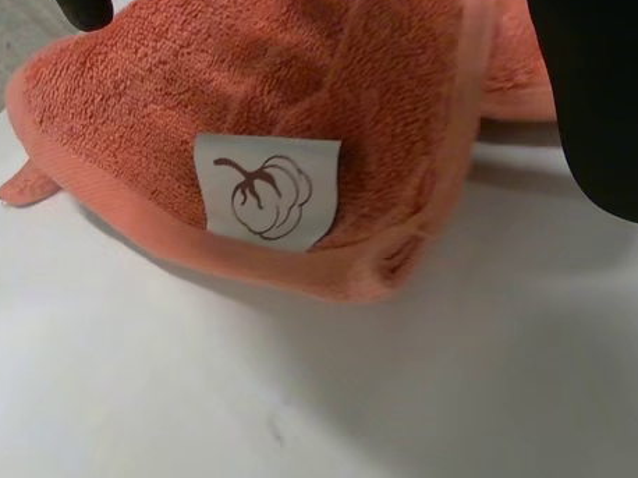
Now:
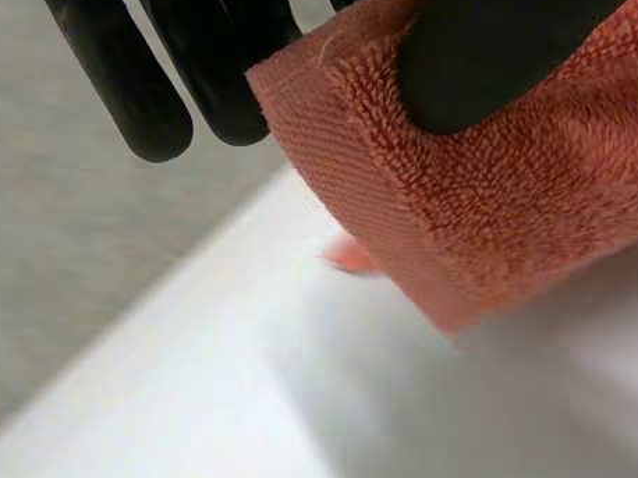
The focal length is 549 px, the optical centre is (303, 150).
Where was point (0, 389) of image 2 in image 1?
out of view
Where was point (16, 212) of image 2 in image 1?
out of view
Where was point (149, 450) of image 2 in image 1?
out of view
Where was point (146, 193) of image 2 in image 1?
out of view
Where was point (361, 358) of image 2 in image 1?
[8, 284]
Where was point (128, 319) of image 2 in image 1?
out of view
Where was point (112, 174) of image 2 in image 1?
out of view
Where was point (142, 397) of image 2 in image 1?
out of view
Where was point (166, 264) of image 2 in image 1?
out of view
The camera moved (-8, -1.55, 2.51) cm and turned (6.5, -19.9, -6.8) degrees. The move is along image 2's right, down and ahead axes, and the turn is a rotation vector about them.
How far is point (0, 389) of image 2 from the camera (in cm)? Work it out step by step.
Same point in image 1: out of view, so can't triangulate
Depth ≈ 51.8 cm
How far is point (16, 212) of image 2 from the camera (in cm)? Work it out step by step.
Same point in image 1: out of view, so can't triangulate
Depth ≈ 50.6 cm
